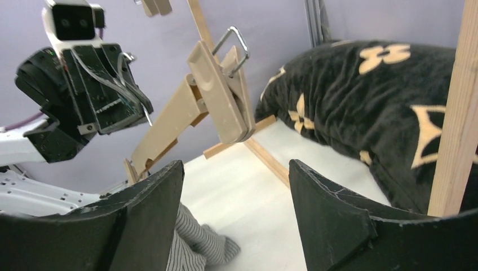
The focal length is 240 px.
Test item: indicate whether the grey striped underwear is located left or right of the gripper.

Left.

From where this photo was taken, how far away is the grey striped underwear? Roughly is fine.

0.41m.

